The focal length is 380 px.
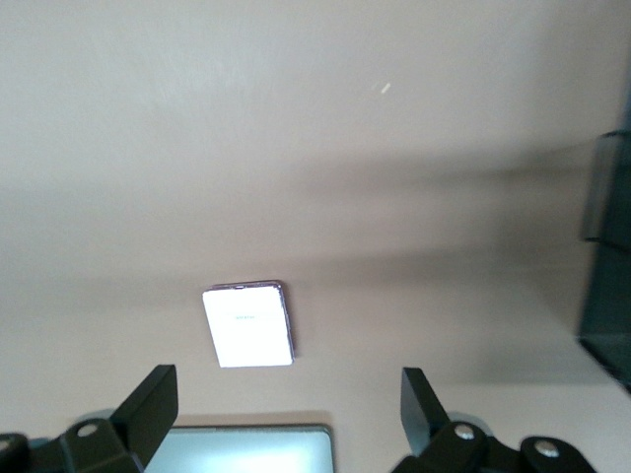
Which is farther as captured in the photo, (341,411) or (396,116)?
(341,411)

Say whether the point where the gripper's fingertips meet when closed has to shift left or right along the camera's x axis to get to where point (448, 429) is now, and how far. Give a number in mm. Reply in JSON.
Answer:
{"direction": "right", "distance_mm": 48}

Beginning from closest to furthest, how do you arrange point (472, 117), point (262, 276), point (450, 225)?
point (472, 117)
point (450, 225)
point (262, 276)

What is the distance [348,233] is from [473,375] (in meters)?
0.195

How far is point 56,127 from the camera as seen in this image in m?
0.326

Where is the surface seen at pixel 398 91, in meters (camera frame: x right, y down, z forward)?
(0.064, -0.117, 0.301)

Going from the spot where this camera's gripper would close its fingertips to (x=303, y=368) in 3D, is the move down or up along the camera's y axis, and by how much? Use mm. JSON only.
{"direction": "down", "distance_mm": 73}

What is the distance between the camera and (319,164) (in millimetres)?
323

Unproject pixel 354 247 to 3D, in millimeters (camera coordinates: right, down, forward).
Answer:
(33, 9, 344)

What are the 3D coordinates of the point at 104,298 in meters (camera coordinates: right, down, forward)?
(-0.212, 0.060, 0.376)

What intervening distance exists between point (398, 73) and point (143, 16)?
0.671 feet

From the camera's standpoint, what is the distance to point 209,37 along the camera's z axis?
11.70 inches

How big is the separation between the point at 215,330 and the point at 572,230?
1.107 ft

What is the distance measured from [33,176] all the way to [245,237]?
199mm

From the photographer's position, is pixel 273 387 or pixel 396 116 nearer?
pixel 396 116

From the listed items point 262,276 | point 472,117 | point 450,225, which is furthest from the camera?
point 262,276

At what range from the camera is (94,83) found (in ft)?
1.026

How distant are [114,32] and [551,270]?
16.52 inches

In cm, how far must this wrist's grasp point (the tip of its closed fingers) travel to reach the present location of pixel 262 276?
20.1

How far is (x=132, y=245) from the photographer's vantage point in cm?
35.7

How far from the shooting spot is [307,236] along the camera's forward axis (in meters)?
0.344

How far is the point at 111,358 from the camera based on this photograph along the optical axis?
1.306ft

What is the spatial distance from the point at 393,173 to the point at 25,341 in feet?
1.358

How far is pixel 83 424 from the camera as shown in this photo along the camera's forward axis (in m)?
0.106

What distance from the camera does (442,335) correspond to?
36.6cm

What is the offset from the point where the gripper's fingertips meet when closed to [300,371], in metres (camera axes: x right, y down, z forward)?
(-0.007, 0.076, 0.226)

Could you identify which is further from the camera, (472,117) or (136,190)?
(136,190)
